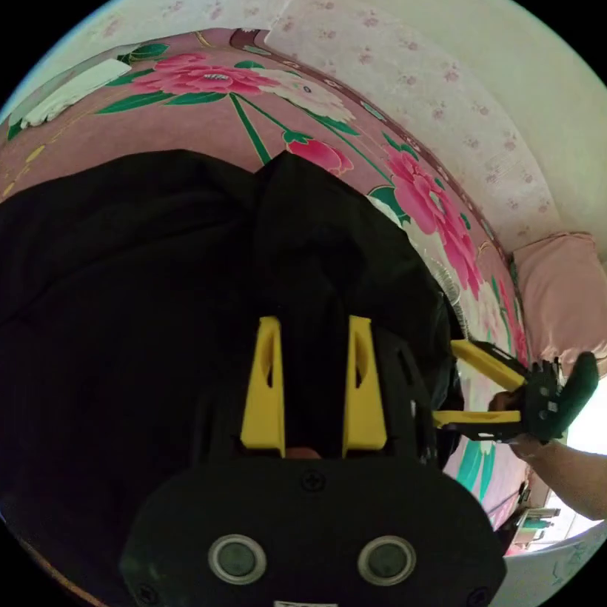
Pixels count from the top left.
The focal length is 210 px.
Q1. Is the camera more than 97 mm away from the surface at [293, 496]? Yes or no?
A1. No

Q2. How far into the scene is the surface at [415, 477], counting from the camera? No need to be exact.
A2. Approximately 40 mm

Q3. distance from camera to the surface at [202, 482]? No need to be exact.
A3. Approximately 41 mm

Q4. Distance of the surface at [283, 491] relative to the surface at [415, 477]? No need to be exact.
A4. Approximately 37 mm

Q5. Say whether the surface at [396, 485] is located less than 90 mm from the camera that shot this. Yes or no?
A5. Yes

Q6. How far does the surface at [274, 470] lie from the point of view of this shot? No need to be exact.
A6. Approximately 46 mm

Q7. distance camera the surface at [283, 491]
No need to be exact.
A7. Approximately 40 mm

Q8. distance from camera to the surface at [302, 471]? No need to be exact.
A8. Approximately 45 mm

